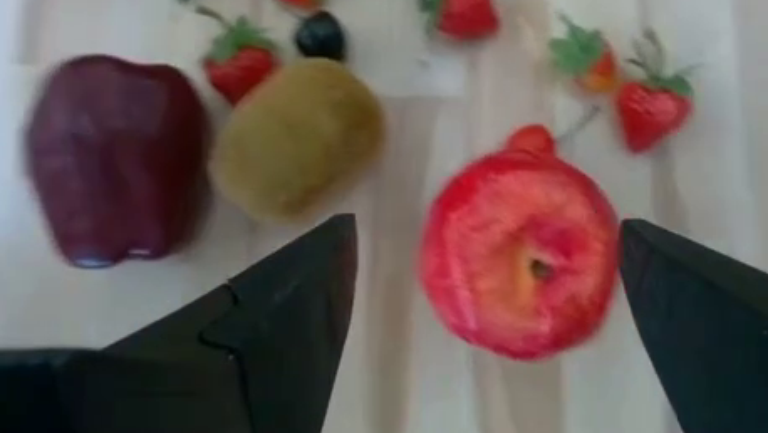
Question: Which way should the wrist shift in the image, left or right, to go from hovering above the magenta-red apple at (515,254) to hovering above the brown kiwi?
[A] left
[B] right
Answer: [A] left

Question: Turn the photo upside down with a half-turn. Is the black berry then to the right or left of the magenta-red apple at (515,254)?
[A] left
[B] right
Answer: [B] right

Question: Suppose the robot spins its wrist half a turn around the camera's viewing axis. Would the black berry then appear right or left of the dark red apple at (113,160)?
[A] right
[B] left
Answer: [B] left

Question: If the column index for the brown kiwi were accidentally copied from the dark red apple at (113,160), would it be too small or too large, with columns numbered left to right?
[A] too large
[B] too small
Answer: [B] too small

